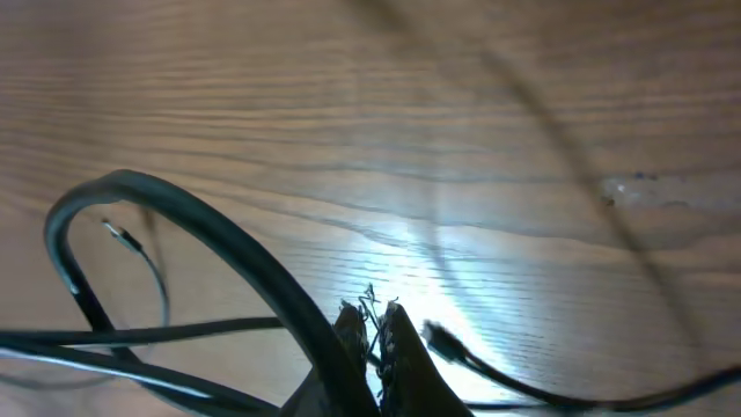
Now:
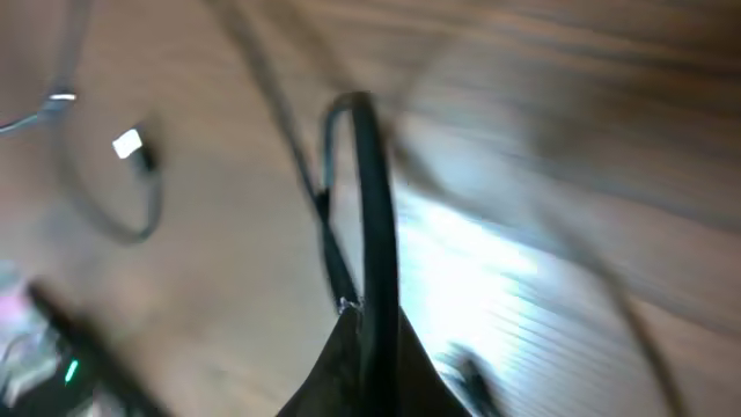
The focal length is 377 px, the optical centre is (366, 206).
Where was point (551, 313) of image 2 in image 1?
[455, 261]
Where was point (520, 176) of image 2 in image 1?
[407, 188]
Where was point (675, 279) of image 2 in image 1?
[499, 213]
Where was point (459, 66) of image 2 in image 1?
[355, 141]
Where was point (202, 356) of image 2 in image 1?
out of view
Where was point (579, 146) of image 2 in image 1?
[428, 162]
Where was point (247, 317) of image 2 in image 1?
[255, 380]
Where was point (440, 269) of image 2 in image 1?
[386, 263]
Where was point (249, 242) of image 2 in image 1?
[245, 309]
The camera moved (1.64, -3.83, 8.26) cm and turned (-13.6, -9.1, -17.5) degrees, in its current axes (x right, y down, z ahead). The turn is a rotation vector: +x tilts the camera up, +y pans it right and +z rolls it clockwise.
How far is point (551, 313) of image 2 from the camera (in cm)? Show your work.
Match in image 1: (455, 261)
Lens distortion: small
With the camera's turn undone = (455, 261) rotated by (13.6, 9.1, 17.5) degrees = (511, 207)
Shift in y = 207 - 313 = -106 px
Pixels from centre = 207 - 206 = 1 px
Depth = (focal length · move down - pixels from centre · move ahead) / shift = (377 · (-3.83) - 1 · 8.26) / (-106) = (-1443.91 - 8.26) / (-106) = -1452.17 / (-106) = 13.7 cm
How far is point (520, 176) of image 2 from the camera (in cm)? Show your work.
Match in image 1: (407, 188)
Lens distortion: small
With the camera's turn undone = (407, 188) rotated by (13.6, 9.1, 17.5) degrees = (489, 119)
Shift in y = 119 - 176 = -57 px
Pixels from centre = 119 - 206 = -87 px
Depth = (focal length · move down - pixels from centre · move ahead) / shift = (377 · (-3.83) - (-87) · 8.26) / (-57) = (-1443.91 - (-718.62)) / (-57) = -725.29 / (-57) = 12.7 cm
